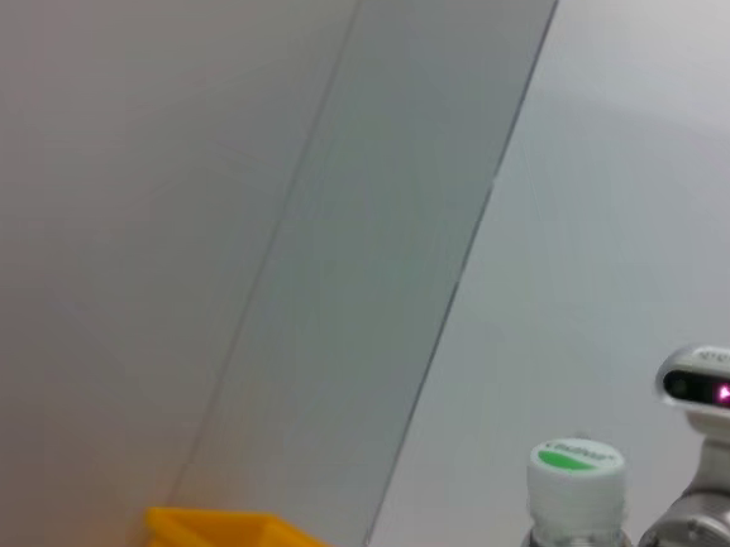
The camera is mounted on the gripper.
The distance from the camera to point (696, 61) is 912 millimetres.
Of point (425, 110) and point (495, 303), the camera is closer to point (425, 110).
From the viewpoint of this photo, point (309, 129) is 617 millimetres away.
